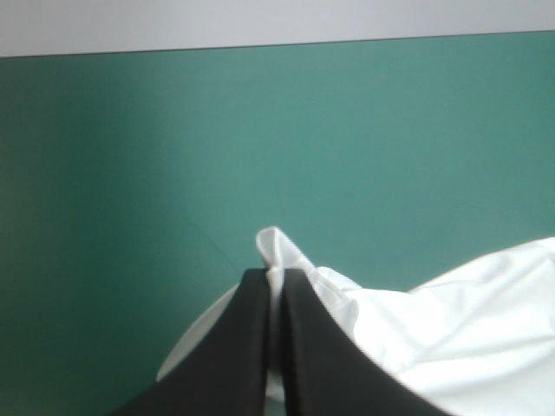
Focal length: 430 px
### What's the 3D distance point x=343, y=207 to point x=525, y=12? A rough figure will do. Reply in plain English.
Best guess: 16 inches.

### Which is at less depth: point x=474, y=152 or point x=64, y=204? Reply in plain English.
That would be point x=64, y=204.

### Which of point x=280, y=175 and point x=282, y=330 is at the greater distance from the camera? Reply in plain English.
The more distant is point x=280, y=175.

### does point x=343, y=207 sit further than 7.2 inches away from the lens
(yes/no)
Yes.

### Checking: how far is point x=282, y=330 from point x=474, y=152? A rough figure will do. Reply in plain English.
roughly 18 inches

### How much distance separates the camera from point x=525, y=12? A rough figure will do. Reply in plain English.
Estimated at 23 inches.

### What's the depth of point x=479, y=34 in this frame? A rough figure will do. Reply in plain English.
It's roughly 22 inches from the lens.

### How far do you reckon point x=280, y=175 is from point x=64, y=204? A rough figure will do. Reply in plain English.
It's about 8 inches.

